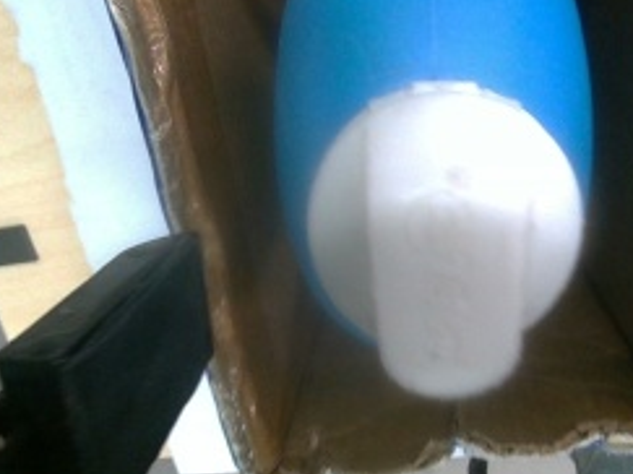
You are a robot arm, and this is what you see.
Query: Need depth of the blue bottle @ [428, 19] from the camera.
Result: about 7.2 cm
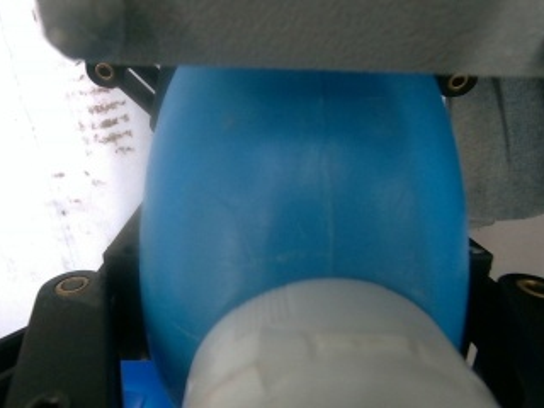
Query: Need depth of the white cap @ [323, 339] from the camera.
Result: about 5.5 cm
